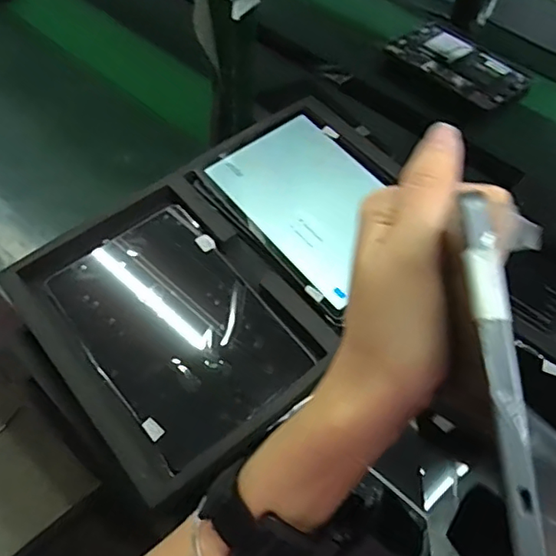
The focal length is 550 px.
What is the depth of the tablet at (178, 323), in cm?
55.4
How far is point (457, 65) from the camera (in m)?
1.083
